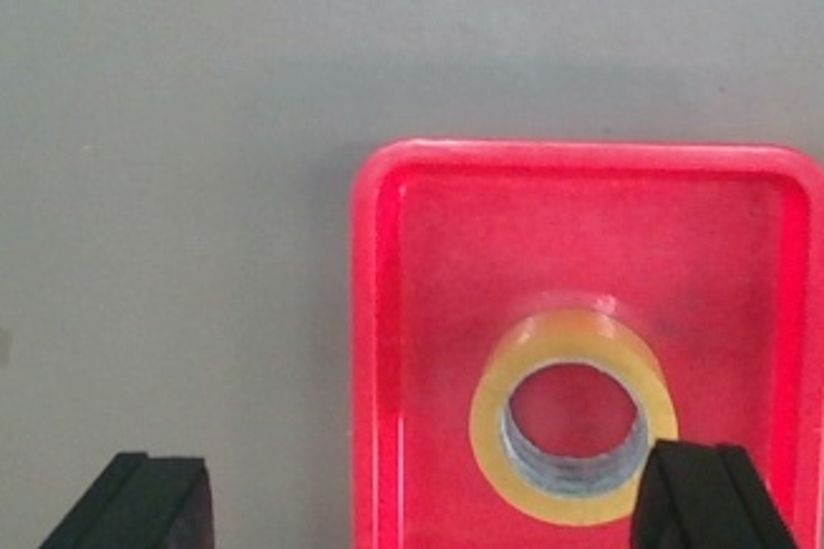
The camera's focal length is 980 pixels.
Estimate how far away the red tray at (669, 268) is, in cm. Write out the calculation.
Physical size ≈ 26.3 cm
Edges: (354, 421), (822, 431)
Size in the image = √((822 - 354)² + (431 - 421)²) = 468 px
Depth = focal length × physical size / size in the image = 980 × 26.3 / 468 = 55.1 cm
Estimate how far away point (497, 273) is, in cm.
57.2
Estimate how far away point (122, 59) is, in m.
0.578
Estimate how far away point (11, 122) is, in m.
0.588
